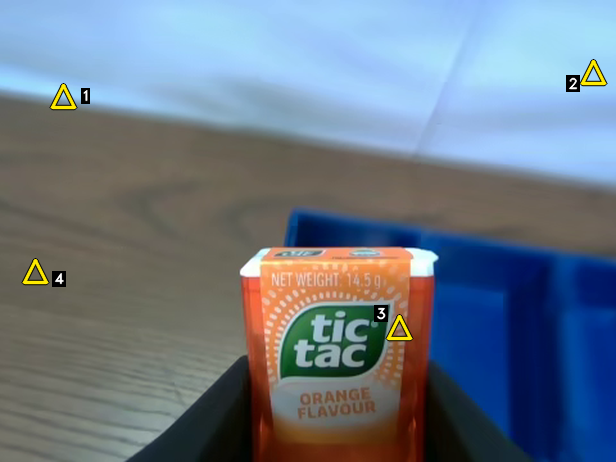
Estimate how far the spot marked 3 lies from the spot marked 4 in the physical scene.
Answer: 370 mm or so.
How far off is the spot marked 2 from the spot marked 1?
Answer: The distance is about 449 mm.
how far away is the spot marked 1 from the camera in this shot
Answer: Estimated at 409 mm.
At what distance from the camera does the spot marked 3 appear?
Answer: Roughly 76 mm from the viewpoint.
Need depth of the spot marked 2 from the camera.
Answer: The camera is 269 mm from the spot marked 2.
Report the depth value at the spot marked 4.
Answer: Somewhere near 355 mm.
